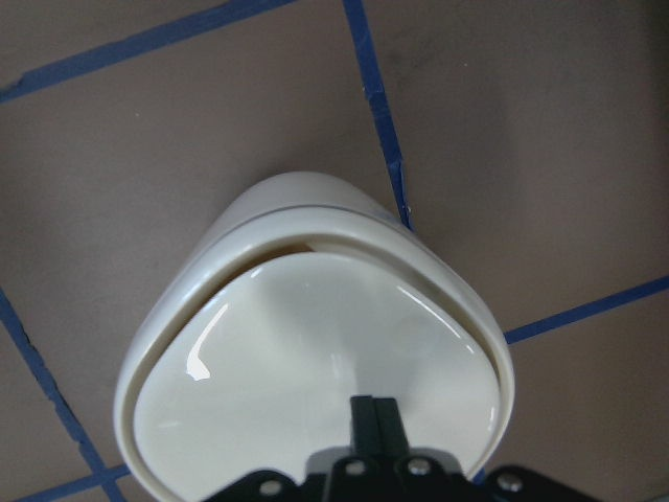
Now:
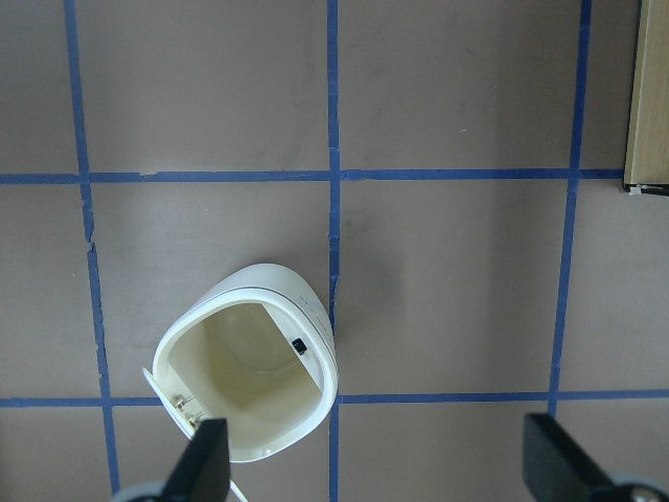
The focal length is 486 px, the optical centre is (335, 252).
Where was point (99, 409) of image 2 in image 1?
[98, 489]
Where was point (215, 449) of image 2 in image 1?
on the gripper
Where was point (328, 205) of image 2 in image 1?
[349, 36]
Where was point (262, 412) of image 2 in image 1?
hidden
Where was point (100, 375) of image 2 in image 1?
[78, 443]
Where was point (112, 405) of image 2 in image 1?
[114, 478]
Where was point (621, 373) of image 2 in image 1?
out of view
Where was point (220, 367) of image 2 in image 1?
hidden
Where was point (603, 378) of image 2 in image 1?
out of view
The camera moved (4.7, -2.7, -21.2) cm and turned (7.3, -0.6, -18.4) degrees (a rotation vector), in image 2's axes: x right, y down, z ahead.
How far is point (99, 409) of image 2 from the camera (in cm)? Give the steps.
Same point in image 1: (98, 489)
Lens distortion: small
Corrected for the turn = (98, 489) rotated by (-7.3, 0.6, 18.4) degrees = (13, 474)
Shift in x = 13 - 99 = -86 px
Pixels from centre = 13 - 335 = -322 px
Depth = (focal length * move right - pixels from centre * move ahead) / shift = (486 * 4.7 - (-322) * (-21.2)) / (-86) = (2284.2 - 6826.4) / (-86) = -4542.2 / (-86) = 52.8 cm
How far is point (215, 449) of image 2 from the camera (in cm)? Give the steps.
Same point in image 1: it moves with the camera, so can't triangulate
Depth ~ 13.1 cm
